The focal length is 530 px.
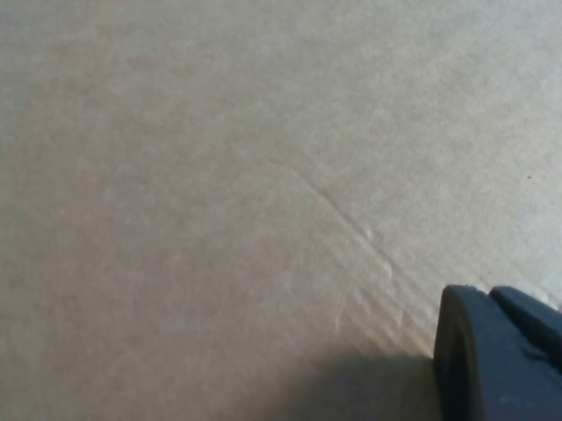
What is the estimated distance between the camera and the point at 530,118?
16.9 centimetres

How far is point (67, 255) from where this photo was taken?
0.119 metres

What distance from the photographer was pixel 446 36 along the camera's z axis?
183mm

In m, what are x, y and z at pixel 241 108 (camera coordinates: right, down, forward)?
(-0.012, -0.030, 0.149)

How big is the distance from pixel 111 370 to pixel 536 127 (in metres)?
0.141

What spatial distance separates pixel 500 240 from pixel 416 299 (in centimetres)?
3.2

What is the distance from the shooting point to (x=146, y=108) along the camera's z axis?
143 mm

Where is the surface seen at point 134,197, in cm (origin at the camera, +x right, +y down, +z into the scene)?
(-3.6, -0.4, 12.9)

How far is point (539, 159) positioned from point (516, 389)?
0.104 metres

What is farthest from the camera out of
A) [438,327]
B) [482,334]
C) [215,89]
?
[215,89]

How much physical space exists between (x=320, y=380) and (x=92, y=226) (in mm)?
62

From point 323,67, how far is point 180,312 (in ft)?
0.291

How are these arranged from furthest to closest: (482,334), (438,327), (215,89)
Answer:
1. (215,89)
2. (438,327)
3. (482,334)

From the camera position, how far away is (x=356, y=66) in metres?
0.167

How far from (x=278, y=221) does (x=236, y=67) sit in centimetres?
5.3

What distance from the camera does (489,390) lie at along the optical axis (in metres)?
0.075

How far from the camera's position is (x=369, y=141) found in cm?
15.1

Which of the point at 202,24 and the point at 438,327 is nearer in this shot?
the point at 438,327

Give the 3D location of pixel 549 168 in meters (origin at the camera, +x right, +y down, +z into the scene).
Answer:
(0.079, -0.014, 0.159)

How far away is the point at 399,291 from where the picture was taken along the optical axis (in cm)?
12.8

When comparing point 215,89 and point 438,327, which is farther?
point 215,89

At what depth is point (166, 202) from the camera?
5.10 inches

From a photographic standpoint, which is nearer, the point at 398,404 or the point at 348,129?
the point at 398,404
